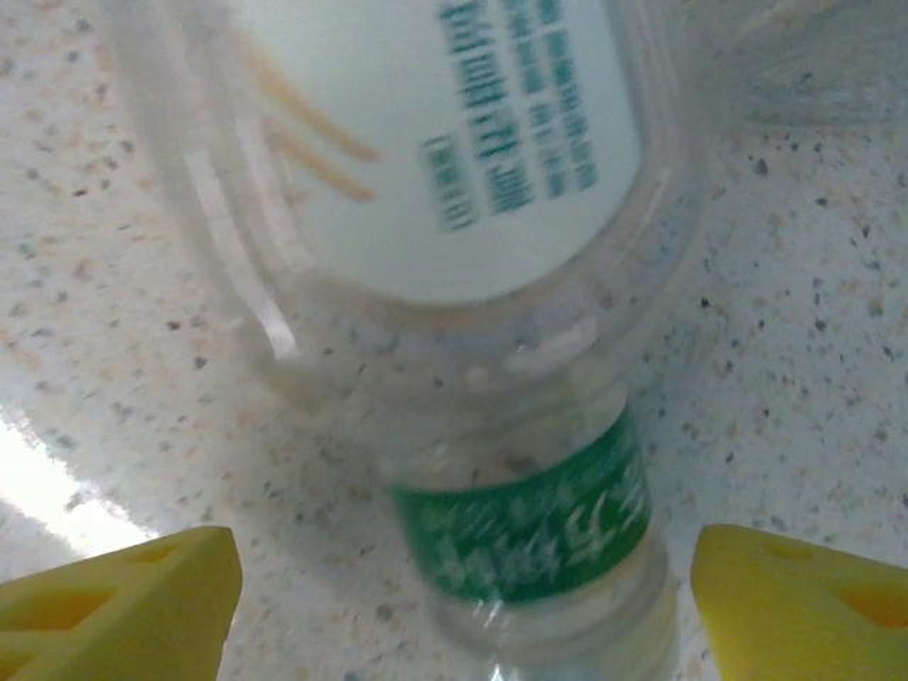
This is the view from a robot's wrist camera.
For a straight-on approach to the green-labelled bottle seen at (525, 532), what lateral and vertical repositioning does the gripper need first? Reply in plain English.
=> The horizontal and vertical correction to target the green-labelled bottle seen at (525, 532) is 7 mm right and 23 mm up.
